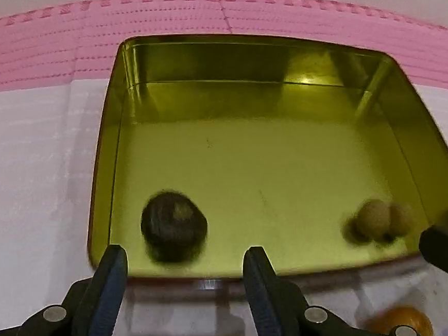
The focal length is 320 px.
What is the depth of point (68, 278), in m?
0.176
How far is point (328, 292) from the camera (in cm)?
17.1
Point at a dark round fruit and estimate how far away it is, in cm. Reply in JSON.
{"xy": [174, 228], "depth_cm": 16.8}
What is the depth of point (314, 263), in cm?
18.2
